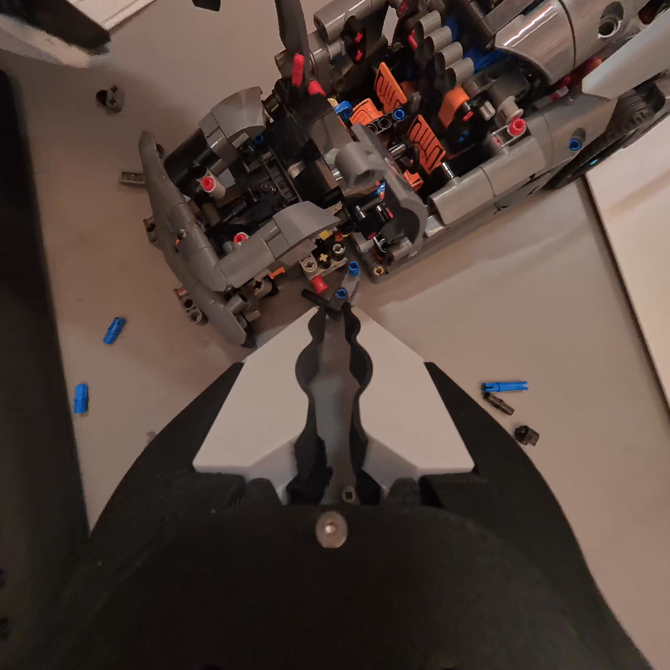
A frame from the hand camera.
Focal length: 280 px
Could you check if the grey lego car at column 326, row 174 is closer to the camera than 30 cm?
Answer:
Yes.
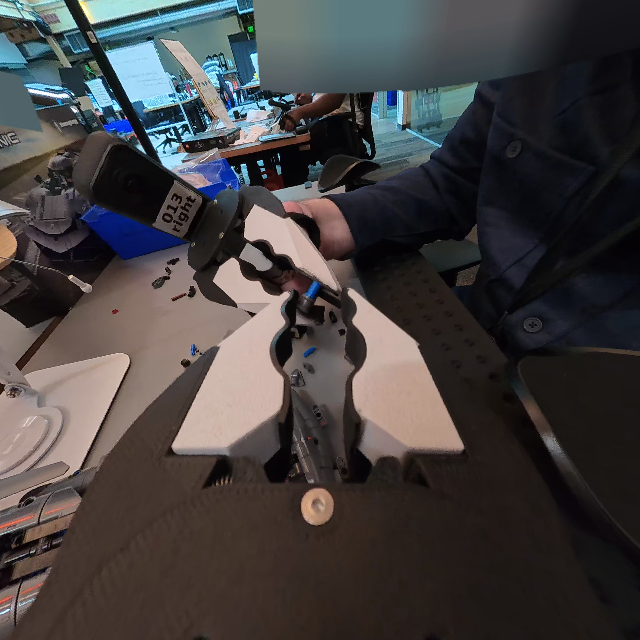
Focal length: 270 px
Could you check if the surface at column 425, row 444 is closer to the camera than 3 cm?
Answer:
No.
